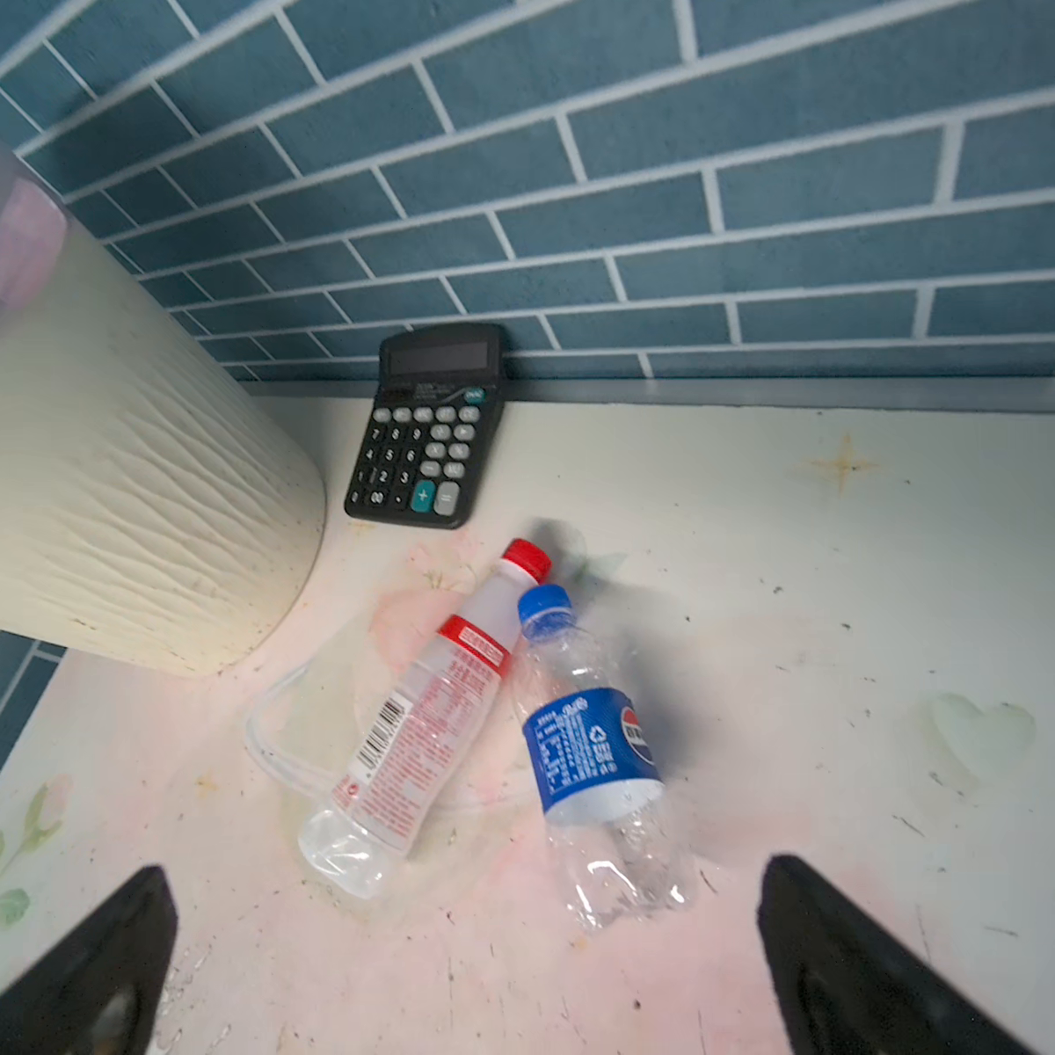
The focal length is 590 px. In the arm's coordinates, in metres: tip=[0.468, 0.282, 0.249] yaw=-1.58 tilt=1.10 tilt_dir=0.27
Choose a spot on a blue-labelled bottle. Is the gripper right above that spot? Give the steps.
Blue-labelled bottle: pixel (617, 847)
Going straight down, the gripper lands at: (697, 931)
Error right in the picture ≈ -0.016 m
Error up in the picture ≈ 0.027 m
Picture right, in the arm's axes = (cos(yaw), sin(yaw)) = (cos(-1.58), sin(-1.58)) = (-0.009, -1.000)
Picture up, in the arm's axes = (-sin(yaw), cos(yaw)) = (1.000, -0.009)
Move = error right × picture right + error up × picture up = -0.016 × (-0.009, -1.000) + 0.027 × (1.000, -0.009) = (0.027, 0.016) m
New position = tip + move = (0.468, 0.282) + (0.027, 0.016) = (0.495, 0.298) m
Length of the move = √(0.027² + 0.016²) = 0.031 m
Lined up (within 0.02 m)? 0.031 ≥ 0.02, so no
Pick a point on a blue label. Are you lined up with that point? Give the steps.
Blue label: pixel (588, 749)
Going straight down, the gripper lands at: (697, 931)
Error right in the picture ≈ -0.023 m
Error up in the picture ≈ 0.065 m
Picture right, in the arm's axes = (cos(yaw), sin(yaw)) = (cos(-1.58), sin(-1.58)) = (-0.009, -1.000)
Picture up, in the arm's axes = (-sin(yaw), cos(yaw)) = (1.000, -0.009)
Move = error right × picture right + error up × picture up = -0.023 × (-0.009, -1.000) + 0.065 × (1.000, -0.009) = (0.065, 0.022) m
New position = tip + move = (0.468, 0.282) + (0.065, 0.022) = (0.533, 0.304) m
Length of the move = √(0.065² + 0.022²) = 0.069 m
Lined up (within 0.02 m)? 0.069 ≥ 0.02, so no
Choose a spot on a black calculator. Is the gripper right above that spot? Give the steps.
Black calculator: pixel (418, 470)
Going straight down, the gripper lands at: (697, 931)
Error right in the picture ≈ -0.137 m
Error up in the picture ≈ 0.282 m
Picture right, in the arm's axes = (cos(yaw), sin(yaw)) = (cos(-1.58), sin(-1.58)) = (-0.009, -1.000)
Picture up, in the arm's axes = (-sin(yaw), cos(yaw)) = (1.000, -0.009)
Move = error right × picture right + error up × picture up = -0.137 × (-0.009, -1.000) + 0.282 × (1.000, -0.009) = (0.283, 0.134) m
New position = tip + move = (0.468, 0.282) + (0.283, 0.134) = (0.751, 0.416) m
Length of the move = √(0.283² + 0.134²) = 0.313 m
Lined up (within 0.02 m)? 0.313 ≥ 0.02, so no
